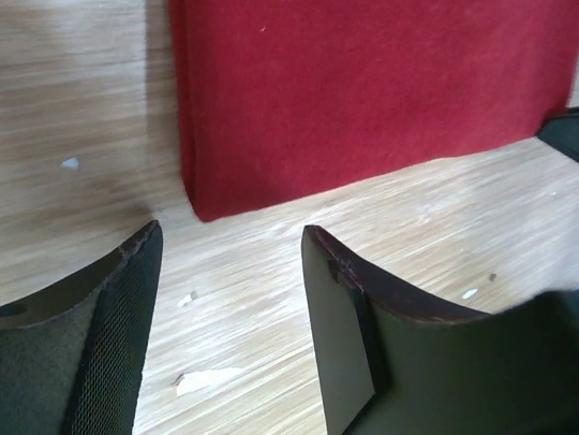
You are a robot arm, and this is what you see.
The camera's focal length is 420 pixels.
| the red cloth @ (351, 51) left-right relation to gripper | right |
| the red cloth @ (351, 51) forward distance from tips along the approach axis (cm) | 5.4 |
